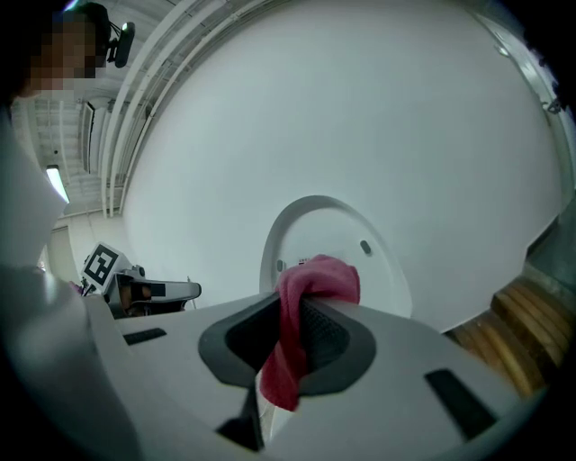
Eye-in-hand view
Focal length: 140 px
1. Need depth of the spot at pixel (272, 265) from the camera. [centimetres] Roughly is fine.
45
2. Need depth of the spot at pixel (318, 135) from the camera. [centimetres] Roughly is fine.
46
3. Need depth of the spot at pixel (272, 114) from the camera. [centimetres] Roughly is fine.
52
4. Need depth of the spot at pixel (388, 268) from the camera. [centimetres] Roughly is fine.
33
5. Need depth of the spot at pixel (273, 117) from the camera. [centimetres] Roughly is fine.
52
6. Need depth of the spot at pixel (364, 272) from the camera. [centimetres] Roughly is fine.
35
